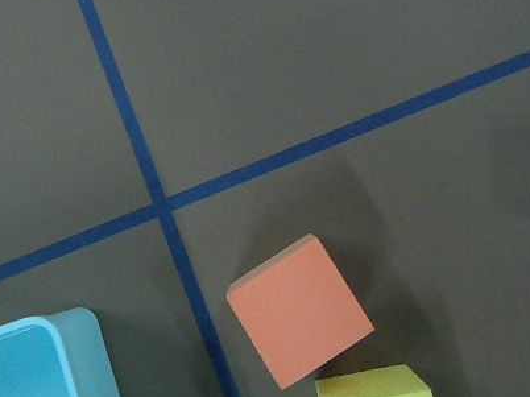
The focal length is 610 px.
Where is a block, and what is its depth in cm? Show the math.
Pixel: (301, 314)
Edges: (266, 262), (327, 359)
Apparent span = √((327 − 266)² + (359 − 262)²) = 115 px
Physical span ≈ 6.4 cm
Distance = focal length × physical span ÷ apparent span = 610 × 6.4 ÷ 115 = 33.9 cm
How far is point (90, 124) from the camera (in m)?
0.43
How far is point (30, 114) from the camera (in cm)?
43.4
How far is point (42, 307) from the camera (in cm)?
41.8
